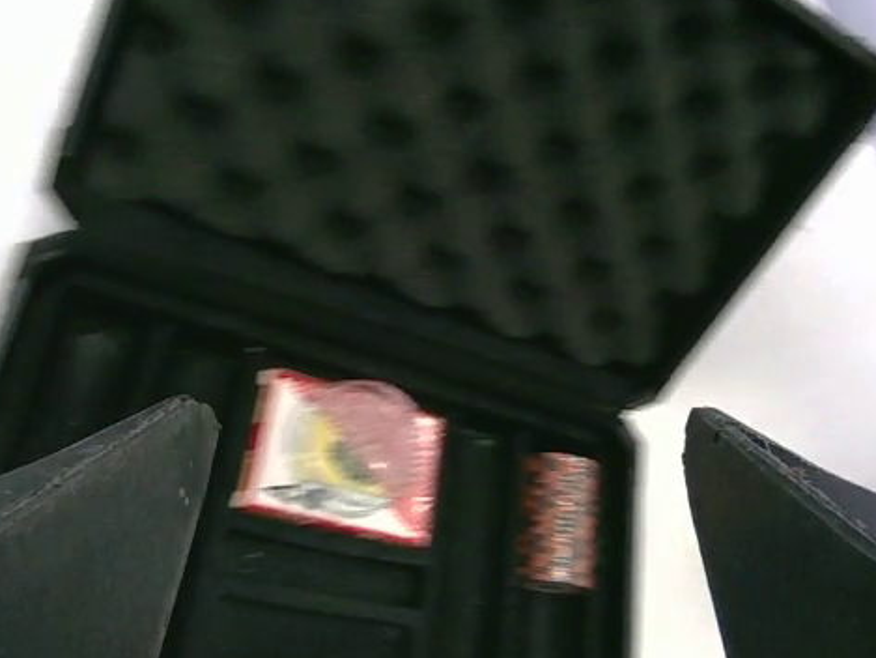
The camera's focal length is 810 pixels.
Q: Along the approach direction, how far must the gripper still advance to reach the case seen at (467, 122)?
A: about 8.4 inches
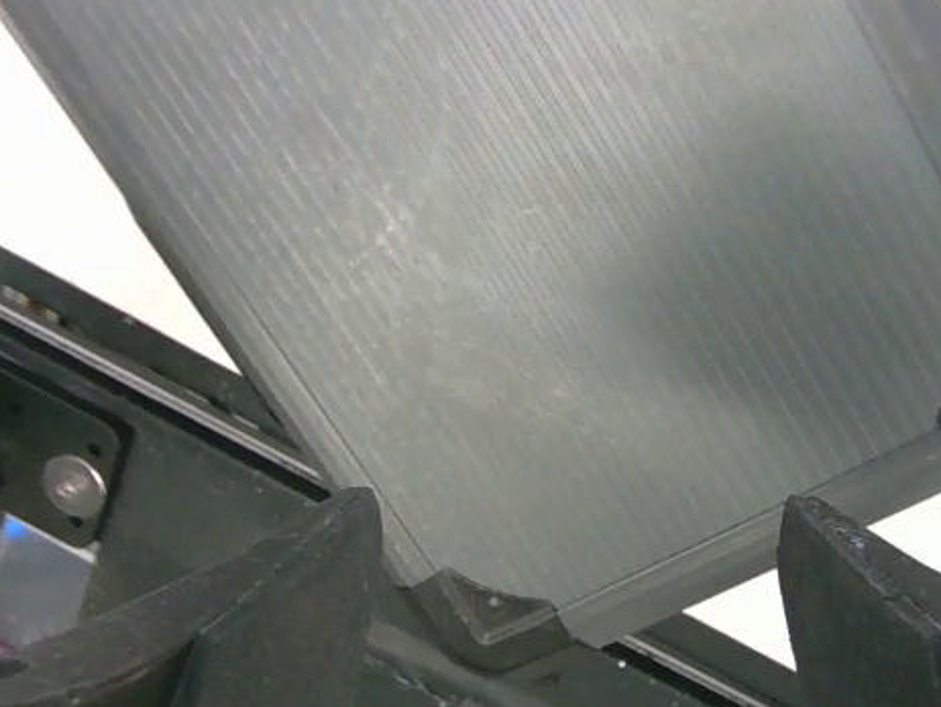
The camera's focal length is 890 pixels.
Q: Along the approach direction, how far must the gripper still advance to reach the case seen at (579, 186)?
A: about 4.0 inches
